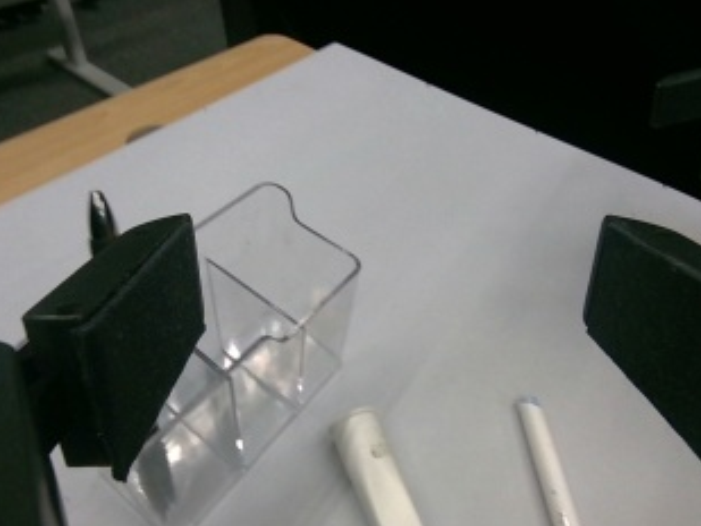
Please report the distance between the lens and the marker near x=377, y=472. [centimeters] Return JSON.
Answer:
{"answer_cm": 22.9}
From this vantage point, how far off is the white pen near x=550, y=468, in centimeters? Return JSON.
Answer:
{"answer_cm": 25.3}
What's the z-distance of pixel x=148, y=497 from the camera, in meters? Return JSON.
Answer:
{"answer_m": 0.176}
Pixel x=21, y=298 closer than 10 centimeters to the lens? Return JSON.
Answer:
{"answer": false}
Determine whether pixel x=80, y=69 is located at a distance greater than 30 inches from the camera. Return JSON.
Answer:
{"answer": true}
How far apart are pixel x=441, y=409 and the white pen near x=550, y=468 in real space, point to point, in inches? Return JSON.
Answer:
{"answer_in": 2.5}
